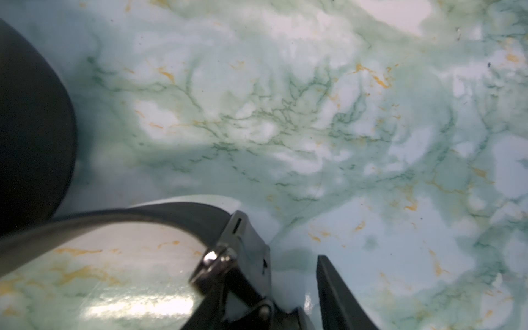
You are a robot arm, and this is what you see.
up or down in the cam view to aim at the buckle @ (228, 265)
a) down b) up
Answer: b
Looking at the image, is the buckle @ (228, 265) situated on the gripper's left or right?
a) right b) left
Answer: b
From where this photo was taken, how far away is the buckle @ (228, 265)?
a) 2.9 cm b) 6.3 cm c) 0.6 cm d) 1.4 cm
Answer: b
